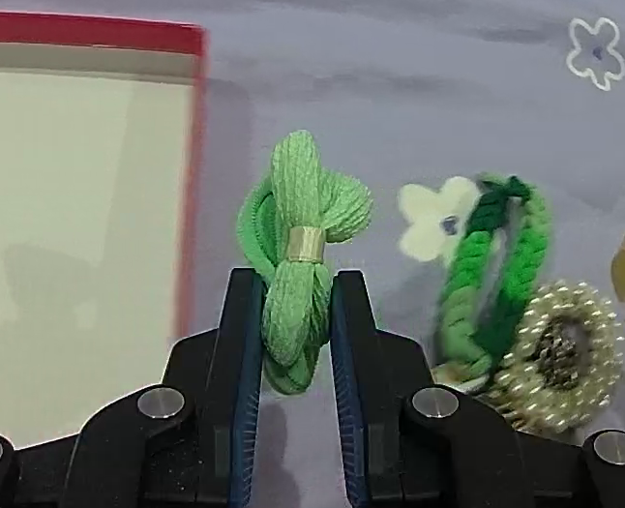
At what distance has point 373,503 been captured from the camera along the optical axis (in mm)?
73

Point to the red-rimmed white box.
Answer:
(197, 178)

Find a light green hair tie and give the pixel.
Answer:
[303,246]

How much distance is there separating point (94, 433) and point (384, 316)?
0.14 m

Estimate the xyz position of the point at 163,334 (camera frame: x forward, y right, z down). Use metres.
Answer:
(0.188, -0.047, 0.027)

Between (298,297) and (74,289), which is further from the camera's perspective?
(74,289)

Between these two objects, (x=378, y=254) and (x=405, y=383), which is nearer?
(x=405, y=383)

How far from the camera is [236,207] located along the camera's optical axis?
21.3 cm

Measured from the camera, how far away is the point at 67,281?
0.618 feet

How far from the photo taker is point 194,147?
194 mm

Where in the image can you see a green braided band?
(486, 275)

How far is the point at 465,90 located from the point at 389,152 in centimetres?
5.3

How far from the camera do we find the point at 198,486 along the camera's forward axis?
0.248ft

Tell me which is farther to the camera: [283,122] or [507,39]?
[507,39]

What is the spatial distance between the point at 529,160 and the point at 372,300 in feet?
0.33

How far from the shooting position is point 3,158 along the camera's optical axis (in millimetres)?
199

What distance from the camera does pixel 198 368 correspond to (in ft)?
0.32

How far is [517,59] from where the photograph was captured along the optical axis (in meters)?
0.27

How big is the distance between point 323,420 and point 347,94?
13.0cm

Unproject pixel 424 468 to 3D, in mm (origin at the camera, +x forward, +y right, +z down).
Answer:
(78, 15, 30)

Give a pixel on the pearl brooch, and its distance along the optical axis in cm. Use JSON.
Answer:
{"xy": [559, 356], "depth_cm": 21.2}
